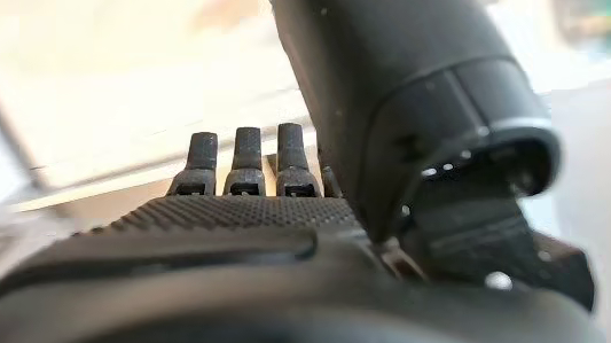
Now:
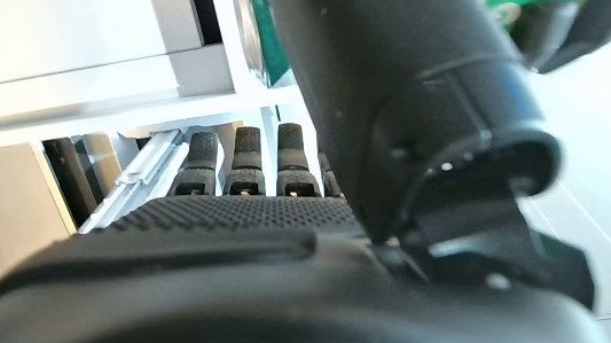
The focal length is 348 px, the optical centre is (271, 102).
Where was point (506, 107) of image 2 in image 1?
on the gripper
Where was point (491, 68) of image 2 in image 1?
on the gripper
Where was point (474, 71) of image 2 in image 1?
on the gripper
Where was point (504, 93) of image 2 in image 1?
on the gripper
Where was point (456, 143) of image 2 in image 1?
on the gripper
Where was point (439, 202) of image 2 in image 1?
on the gripper
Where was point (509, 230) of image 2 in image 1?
on the gripper
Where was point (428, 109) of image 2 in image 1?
on the gripper
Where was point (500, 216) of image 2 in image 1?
on the gripper
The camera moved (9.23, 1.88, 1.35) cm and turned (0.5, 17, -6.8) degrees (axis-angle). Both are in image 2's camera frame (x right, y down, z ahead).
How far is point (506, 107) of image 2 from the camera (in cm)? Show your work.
Match in image 1: it moves with the camera, so can't triangulate
Estimated depth ≈ 4.5 cm
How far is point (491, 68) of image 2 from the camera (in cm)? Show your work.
Match in image 1: it moves with the camera, so can't triangulate
Estimated depth ≈ 4.7 cm
